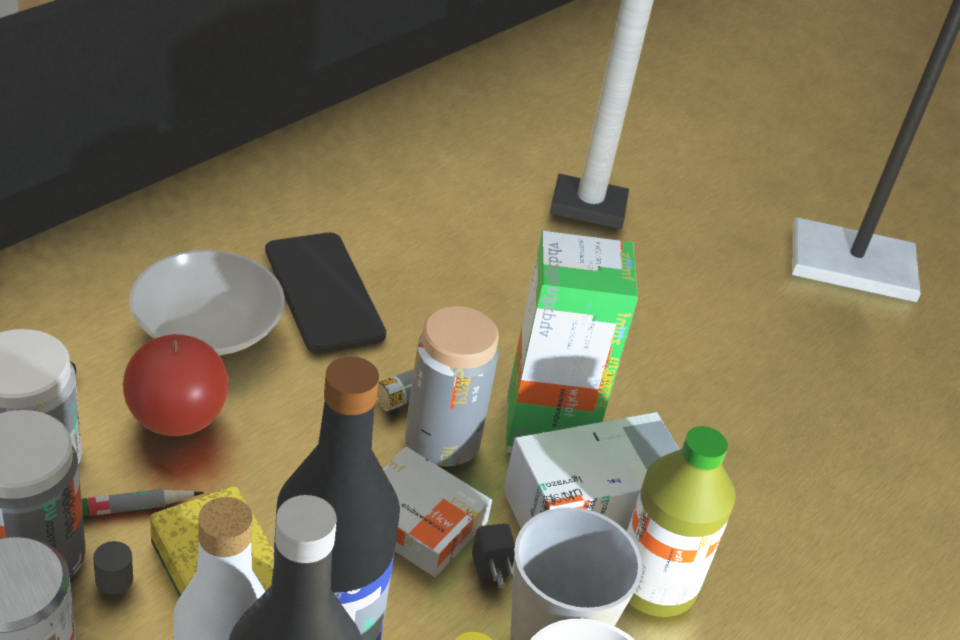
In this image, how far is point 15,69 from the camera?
1.271 metres

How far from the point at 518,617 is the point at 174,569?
0.825 ft

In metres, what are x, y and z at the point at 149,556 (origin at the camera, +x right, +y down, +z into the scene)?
(-0.247, 0.177, 1.021)

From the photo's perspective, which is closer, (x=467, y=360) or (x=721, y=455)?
(x=721, y=455)

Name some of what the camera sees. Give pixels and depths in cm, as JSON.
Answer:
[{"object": "marker", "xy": [133, 501], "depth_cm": 104.2}, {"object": "plug", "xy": [494, 552], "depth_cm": 102.6}]

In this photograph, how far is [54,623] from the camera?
861 mm

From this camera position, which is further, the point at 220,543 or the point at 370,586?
the point at 370,586

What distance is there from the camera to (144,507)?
104.7 centimetres

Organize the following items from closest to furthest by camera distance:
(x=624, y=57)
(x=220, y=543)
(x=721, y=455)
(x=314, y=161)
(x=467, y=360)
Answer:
(x=220, y=543)
(x=721, y=455)
(x=467, y=360)
(x=624, y=57)
(x=314, y=161)

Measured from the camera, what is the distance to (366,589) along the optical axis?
0.848 metres

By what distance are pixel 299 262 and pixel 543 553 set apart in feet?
1.402

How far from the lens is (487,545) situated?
1026mm

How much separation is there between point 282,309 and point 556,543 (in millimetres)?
354

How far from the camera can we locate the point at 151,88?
55.65 inches

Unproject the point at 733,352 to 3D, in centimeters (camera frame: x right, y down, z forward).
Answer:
(23.8, 3.1, 128.2)

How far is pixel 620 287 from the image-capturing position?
1.035m

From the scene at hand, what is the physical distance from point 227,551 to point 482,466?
15.56 inches

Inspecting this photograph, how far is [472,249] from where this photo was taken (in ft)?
4.406
